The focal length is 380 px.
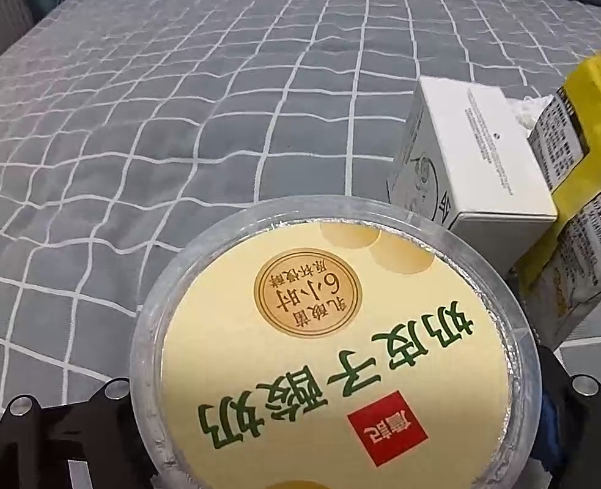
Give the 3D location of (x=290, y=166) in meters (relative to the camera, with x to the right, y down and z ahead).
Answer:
(-0.006, -0.043, 0.207)

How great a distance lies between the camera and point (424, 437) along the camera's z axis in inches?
2.48

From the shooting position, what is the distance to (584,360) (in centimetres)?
12.9

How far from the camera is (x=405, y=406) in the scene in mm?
67

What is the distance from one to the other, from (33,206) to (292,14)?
1.101ft

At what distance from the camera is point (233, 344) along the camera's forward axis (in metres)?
0.075

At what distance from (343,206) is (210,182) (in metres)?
0.133

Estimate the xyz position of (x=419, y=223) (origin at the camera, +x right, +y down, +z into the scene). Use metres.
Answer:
(0.030, -0.005, 0.092)

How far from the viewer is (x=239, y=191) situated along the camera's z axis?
20.1 cm

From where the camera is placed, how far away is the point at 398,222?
92mm

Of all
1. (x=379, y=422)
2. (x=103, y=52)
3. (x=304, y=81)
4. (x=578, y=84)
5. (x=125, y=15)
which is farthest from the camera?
(x=125, y=15)

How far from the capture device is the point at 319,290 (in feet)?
0.265

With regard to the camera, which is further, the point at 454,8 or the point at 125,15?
the point at 125,15

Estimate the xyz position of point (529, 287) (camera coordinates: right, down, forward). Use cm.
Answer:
(9.9, 2.0, 14.3)

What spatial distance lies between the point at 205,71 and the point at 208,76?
1.3 cm

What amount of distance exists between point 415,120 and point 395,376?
11.0cm

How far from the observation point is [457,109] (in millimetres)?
125

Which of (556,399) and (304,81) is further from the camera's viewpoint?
(304,81)

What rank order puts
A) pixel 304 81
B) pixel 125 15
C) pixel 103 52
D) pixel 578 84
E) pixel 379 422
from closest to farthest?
pixel 379 422 → pixel 578 84 → pixel 304 81 → pixel 103 52 → pixel 125 15

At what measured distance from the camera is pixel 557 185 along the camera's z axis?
0.104 m

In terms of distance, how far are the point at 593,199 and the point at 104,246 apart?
222 millimetres

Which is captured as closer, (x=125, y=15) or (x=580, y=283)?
(x=580, y=283)

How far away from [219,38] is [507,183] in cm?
35.1
